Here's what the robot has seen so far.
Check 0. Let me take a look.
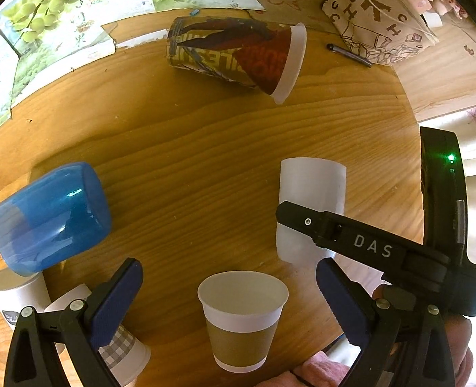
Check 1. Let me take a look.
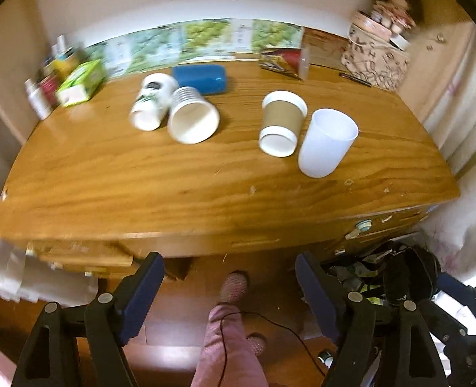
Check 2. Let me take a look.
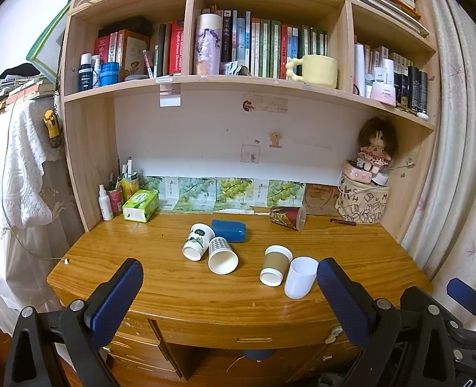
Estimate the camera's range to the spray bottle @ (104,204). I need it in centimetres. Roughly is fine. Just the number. 63
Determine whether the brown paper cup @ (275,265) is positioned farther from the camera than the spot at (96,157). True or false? false
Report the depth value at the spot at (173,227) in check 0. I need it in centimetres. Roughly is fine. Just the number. 17
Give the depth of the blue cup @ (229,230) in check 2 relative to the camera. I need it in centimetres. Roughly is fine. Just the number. 58
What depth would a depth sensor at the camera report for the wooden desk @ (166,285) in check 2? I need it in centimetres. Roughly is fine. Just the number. 43
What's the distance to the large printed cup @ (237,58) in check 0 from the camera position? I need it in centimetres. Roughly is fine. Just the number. 14
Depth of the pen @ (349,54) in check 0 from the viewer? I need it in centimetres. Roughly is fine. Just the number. 26
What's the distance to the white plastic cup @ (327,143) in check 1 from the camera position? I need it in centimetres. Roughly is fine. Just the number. 23
